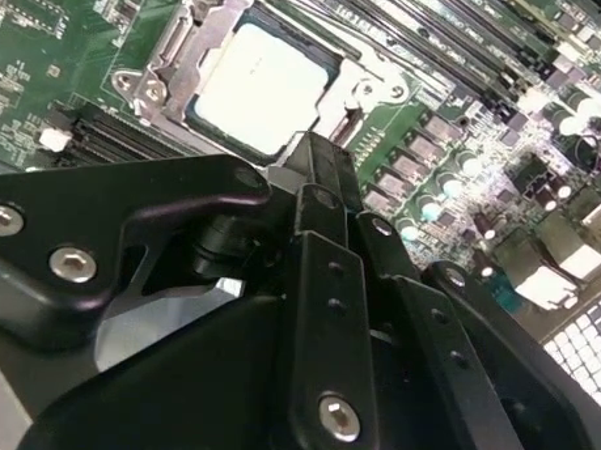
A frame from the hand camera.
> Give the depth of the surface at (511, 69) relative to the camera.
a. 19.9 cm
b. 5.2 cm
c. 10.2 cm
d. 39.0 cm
a
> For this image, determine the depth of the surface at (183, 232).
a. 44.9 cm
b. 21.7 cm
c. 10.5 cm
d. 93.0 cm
c
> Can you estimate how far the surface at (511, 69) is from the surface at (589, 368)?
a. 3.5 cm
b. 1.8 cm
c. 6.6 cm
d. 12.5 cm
d
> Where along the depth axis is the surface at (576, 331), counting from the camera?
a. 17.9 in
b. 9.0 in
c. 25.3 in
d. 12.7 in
b
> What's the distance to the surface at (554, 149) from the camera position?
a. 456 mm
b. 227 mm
b
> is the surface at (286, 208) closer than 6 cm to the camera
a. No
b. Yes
a
